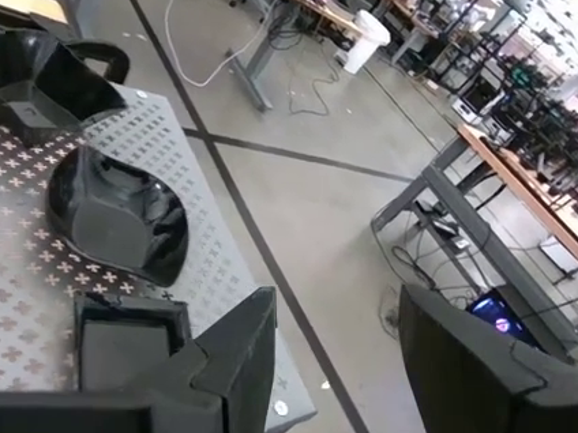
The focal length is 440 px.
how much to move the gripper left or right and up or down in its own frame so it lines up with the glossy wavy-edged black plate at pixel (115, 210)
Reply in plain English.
The sideways and vertical offset from the gripper's axis to the glossy wavy-edged black plate at pixel (115, 210) is 4.7 in to the left and 1.2 in down.
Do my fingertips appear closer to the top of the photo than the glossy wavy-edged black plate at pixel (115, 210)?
No.
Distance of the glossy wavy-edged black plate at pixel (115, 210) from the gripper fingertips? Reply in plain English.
The gap between the jaw tips and the glossy wavy-edged black plate at pixel (115, 210) is about 8.0 in.
